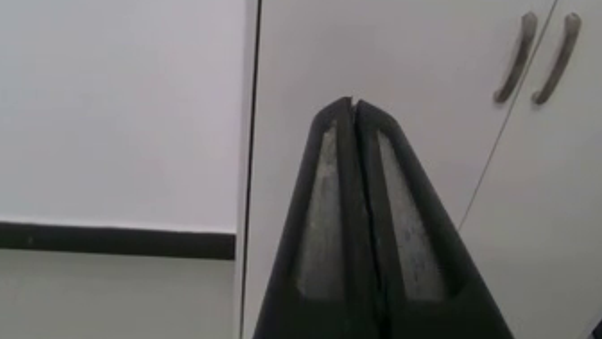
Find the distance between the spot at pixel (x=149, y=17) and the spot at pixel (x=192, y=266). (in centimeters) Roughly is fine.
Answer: 51 centimeters
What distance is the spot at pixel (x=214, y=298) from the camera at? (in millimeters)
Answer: It's roughly 1081 millimeters from the lens.
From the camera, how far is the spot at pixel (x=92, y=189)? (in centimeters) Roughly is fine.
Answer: 102 centimeters or so.
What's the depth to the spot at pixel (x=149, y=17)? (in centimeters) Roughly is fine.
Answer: Roughly 79 centimeters from the viewpoint.
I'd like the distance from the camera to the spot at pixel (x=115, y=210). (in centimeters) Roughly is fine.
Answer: 106 centimeters, roughly.
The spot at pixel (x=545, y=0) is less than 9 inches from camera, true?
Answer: No.
